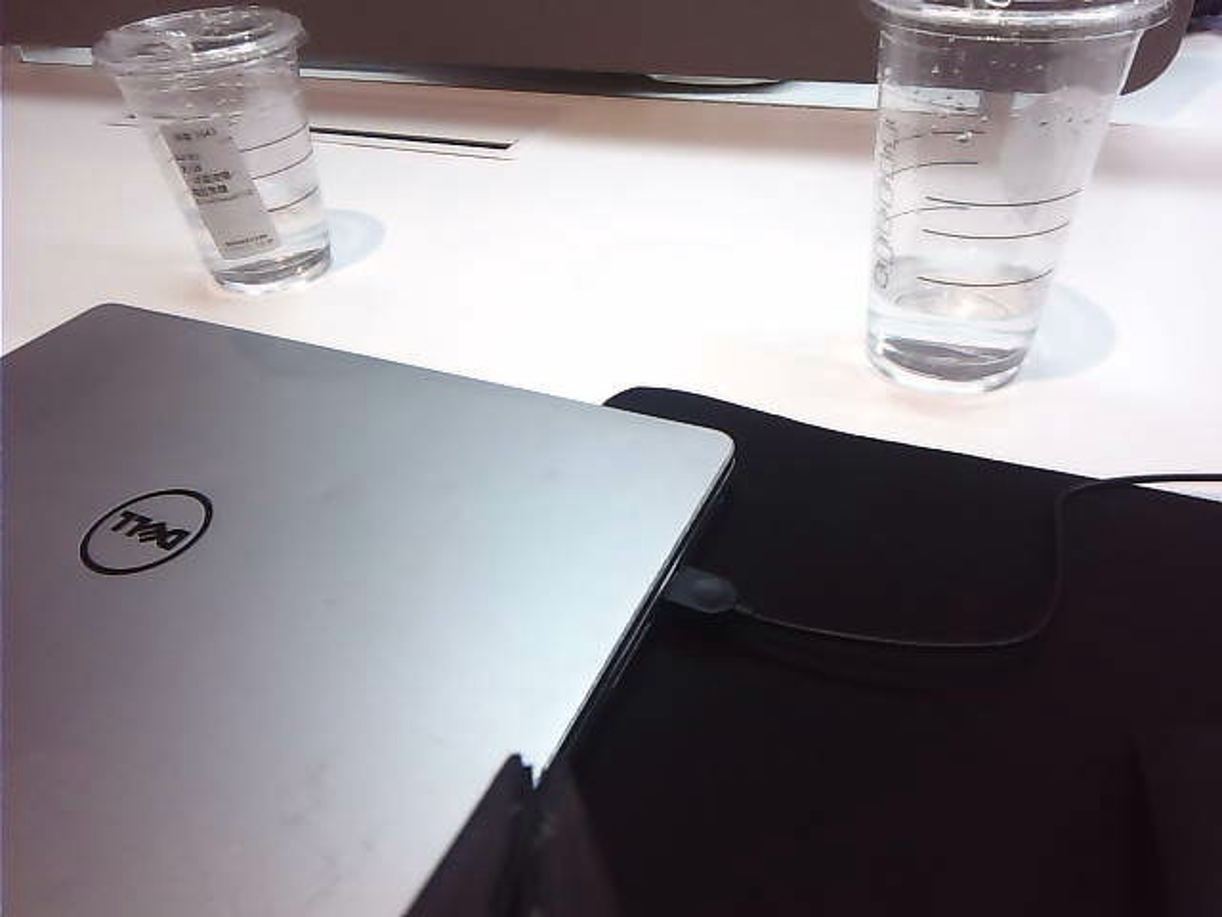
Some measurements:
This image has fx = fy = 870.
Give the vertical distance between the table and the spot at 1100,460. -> 0.000 m
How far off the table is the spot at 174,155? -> 0.079 m
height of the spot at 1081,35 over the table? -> 0.139 m
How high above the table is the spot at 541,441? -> 0.026 m
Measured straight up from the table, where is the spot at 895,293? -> 0.041 m
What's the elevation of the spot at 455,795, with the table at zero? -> 0.026 m
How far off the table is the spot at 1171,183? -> 0.000 m
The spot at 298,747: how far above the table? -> 0.026 m
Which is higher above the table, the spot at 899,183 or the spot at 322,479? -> The spot at 899,183
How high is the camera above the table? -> 0.209 m
